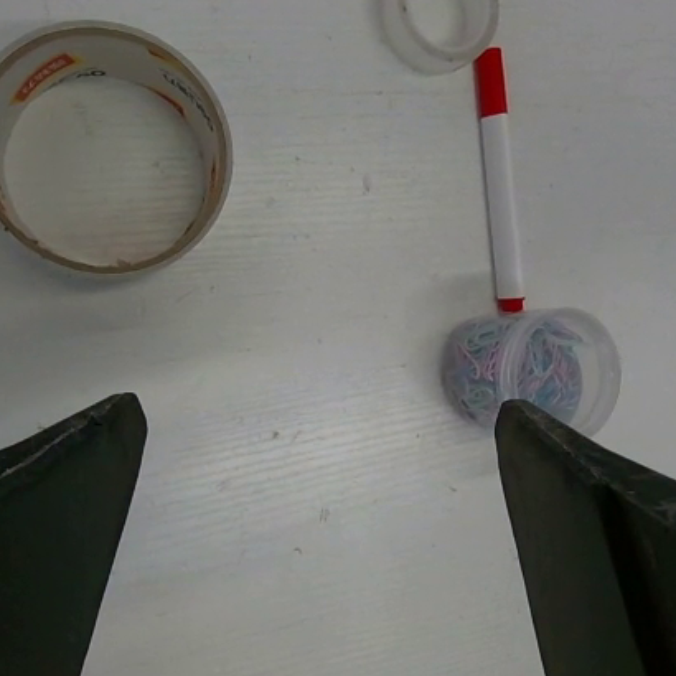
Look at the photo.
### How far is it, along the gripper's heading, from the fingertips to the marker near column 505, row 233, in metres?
0.155 m

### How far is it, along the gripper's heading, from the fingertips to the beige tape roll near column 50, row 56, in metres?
0.131 m

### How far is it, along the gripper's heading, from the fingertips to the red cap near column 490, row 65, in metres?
0.206 m

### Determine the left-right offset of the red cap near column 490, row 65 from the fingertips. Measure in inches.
2.9 in to the right

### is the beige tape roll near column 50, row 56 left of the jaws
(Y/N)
Y

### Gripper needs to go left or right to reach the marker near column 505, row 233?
right

